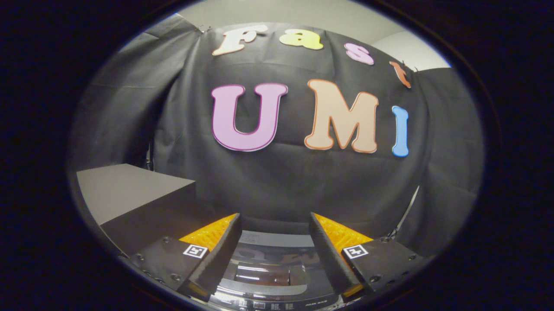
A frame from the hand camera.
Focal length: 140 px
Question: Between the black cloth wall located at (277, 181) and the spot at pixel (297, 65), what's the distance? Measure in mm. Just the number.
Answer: 529

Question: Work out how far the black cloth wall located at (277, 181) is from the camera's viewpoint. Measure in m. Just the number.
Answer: 0.522

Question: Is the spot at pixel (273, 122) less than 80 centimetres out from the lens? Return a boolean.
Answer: true

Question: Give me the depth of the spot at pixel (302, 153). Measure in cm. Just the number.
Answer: 49.1

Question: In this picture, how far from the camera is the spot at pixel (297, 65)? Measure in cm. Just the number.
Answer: 43.3

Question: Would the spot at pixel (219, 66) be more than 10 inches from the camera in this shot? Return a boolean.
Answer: true

